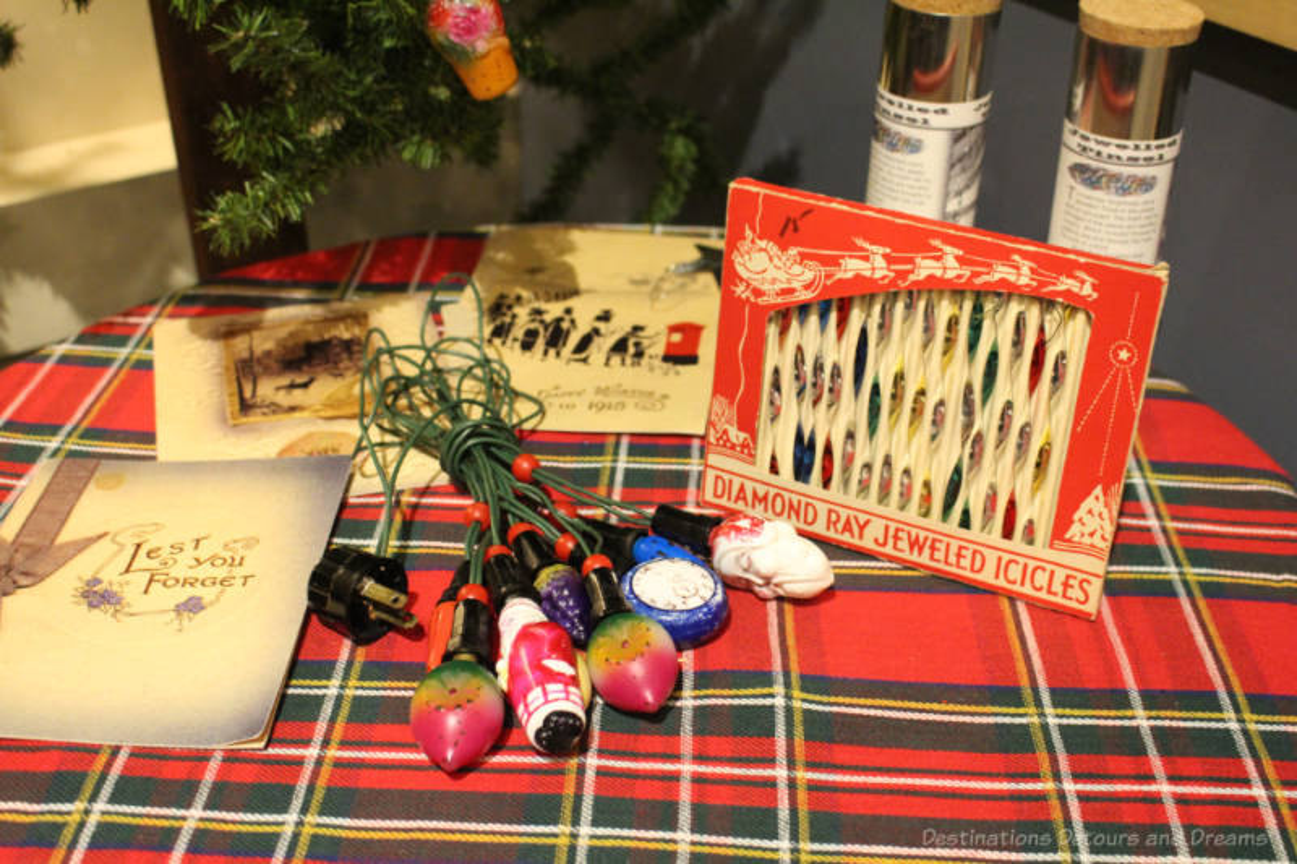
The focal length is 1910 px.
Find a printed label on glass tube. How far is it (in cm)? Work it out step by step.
Location: (1111, 193)
Edge pixels: (1096, 252), (1125, 141)
Span in the image = √((1125 − 1096)² + (252 − 141)²) = 115 px
Actual span ≈ 4.5 cm
Depth = focal length × actual span ÷ span in the image = 1910 × 4.5 ÷ 115 = 74.7 cm
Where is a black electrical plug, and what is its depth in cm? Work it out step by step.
Location: (360, 594)
Edge pixels: (312, 571), (417, 624)
Span in the image = √((417 − 312)² + (624 − 571)²) = 118 px
Actual span ≈ 4.4 cm
Depth = focal length × actual span ÷ span in the image = 1910 × 4.4 ÷ 118 = 71.2 cm
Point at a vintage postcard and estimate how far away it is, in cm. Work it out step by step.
Location: (279, 384)
Edge pixels: (156, 388), (415, 339)
Span in the image = √((415 − 156)² + (388 − 339)²) = 264 px
Actual span ≈ 11.7 cm
Depth = focal length × actual span ÷ span in the image = 1910 × 11.7 ÷ 264 = 84.6 cm
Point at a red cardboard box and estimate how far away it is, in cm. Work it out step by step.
Location: (928, 391)
Edge pixels: (723, 300), (1122, 475)
Span in the image = √((1122 − 723)² + (475 − 300)²) = 436 px
Actual span ≈ 16.4 cm
Depth = focal length × actual span ÷ span in the image = 1910 × 16.4 ÷ 436 = 71.8 cm
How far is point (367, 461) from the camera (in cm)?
79.9
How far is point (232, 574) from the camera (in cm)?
73.0
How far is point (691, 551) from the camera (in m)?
0.73
